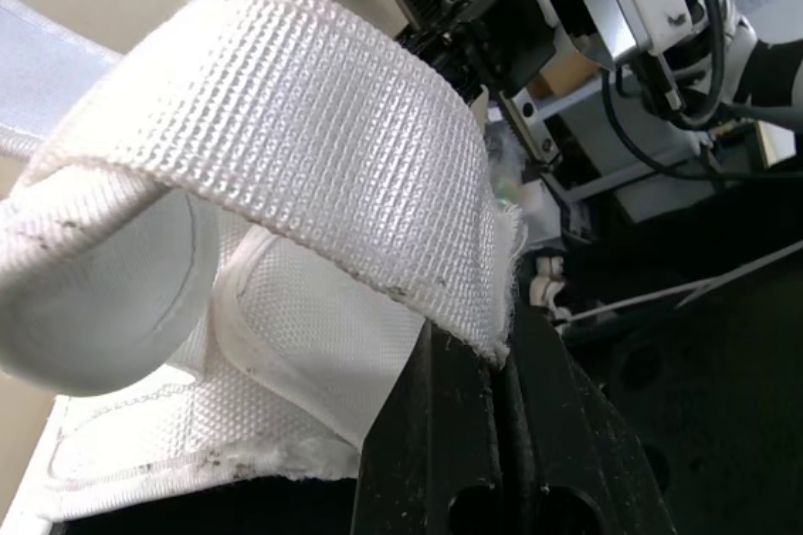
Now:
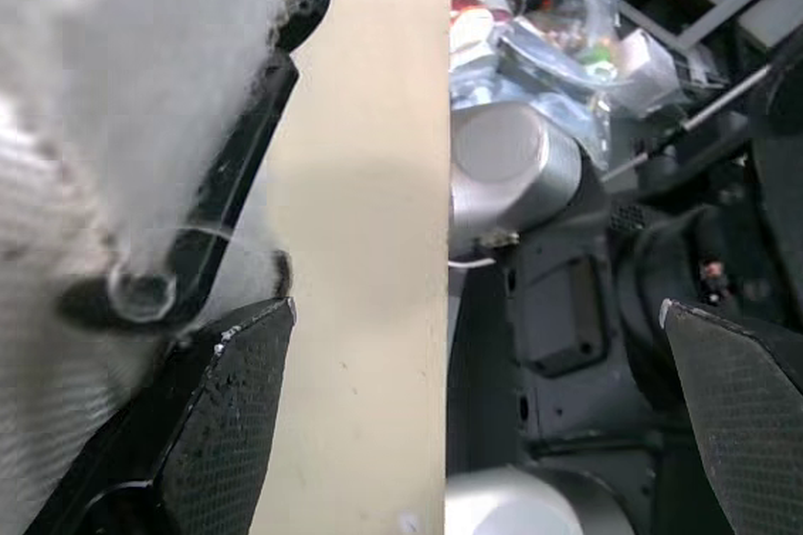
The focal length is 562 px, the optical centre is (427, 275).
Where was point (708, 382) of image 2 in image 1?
on the gripper
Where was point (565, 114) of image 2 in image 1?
hidden
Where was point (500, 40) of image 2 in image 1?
hidden
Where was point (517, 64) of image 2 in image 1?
hidden
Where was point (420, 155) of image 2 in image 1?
hidden
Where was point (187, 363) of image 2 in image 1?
on the gripper
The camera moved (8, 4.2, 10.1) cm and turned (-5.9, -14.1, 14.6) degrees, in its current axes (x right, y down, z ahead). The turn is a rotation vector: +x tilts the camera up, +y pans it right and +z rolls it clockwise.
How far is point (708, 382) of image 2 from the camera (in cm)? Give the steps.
Same point in image 1: it moves with the camera, so can't triangulate
Depth ≈ 8.9 cm
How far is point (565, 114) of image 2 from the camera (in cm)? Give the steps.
Same point in image 1: hidden, so can't triangulate
Depth ≈ 107.9 cm
